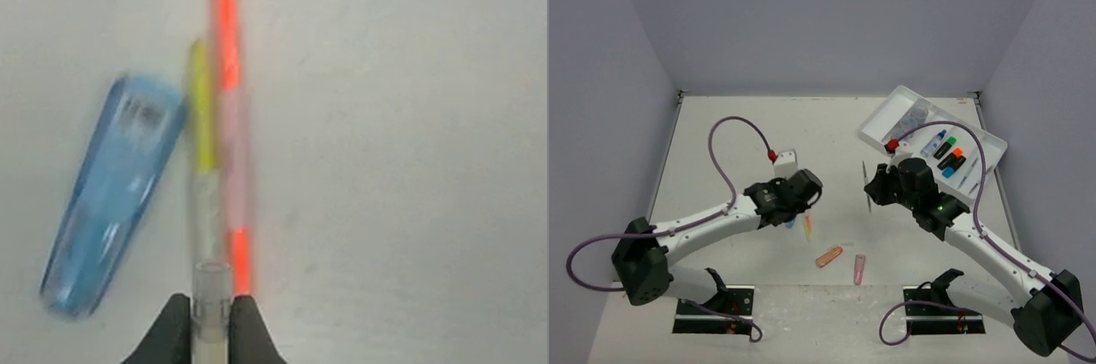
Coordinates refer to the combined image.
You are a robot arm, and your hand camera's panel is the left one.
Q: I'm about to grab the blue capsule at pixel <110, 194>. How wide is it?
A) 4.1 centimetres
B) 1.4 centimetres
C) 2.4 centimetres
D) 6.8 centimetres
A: C)
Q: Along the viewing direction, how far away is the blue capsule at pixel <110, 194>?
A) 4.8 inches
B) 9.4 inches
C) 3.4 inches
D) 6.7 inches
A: B)
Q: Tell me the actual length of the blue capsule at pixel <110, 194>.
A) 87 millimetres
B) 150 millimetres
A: A)
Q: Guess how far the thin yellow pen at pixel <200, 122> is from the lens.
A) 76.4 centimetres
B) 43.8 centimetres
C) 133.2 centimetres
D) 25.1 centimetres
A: D)
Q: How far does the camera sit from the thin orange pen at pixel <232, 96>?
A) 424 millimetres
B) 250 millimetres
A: B)
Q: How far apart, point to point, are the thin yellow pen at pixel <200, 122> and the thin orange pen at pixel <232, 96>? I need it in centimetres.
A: 1.4 centimetres.
